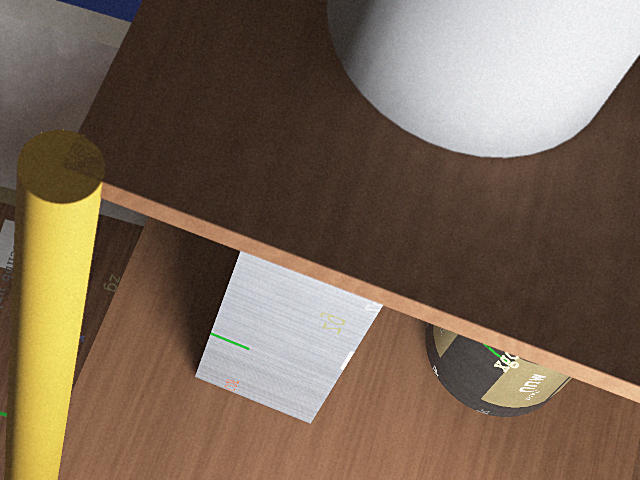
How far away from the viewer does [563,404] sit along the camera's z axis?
0.647 meters

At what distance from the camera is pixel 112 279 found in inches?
36.70

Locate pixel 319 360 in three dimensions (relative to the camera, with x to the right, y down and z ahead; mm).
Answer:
(0, 49, 557)

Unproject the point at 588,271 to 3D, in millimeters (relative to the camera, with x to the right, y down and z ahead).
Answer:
(71, 8, 360)

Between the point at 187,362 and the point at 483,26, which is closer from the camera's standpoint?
the point at 483,26

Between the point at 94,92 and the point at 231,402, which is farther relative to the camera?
the point at 94,92

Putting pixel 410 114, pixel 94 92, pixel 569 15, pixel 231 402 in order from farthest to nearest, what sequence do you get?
1. pixel 94 92
2. pixel 231 402
3. pixel 410 114
4. pixel 569 15

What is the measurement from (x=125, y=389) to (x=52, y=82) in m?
0.284

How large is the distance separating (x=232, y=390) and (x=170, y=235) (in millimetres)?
83

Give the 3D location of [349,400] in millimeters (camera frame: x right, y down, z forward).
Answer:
(14, 74, 624)

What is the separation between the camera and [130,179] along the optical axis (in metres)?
0.343

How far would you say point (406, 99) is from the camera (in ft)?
1.176

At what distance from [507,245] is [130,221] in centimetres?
62.3

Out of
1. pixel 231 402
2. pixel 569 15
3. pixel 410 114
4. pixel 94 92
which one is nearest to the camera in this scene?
pixel 569 15

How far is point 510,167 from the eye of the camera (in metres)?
0.370

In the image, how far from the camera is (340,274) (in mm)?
344

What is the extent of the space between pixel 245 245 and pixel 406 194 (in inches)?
1.80

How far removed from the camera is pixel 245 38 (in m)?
0.371

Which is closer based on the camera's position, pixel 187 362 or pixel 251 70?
pixel 251 70

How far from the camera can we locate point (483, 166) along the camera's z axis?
368mm

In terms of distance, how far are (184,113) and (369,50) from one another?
0.169ft

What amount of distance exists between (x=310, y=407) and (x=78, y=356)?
34.0 centimetres

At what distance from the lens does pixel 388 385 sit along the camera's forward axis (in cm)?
63.2
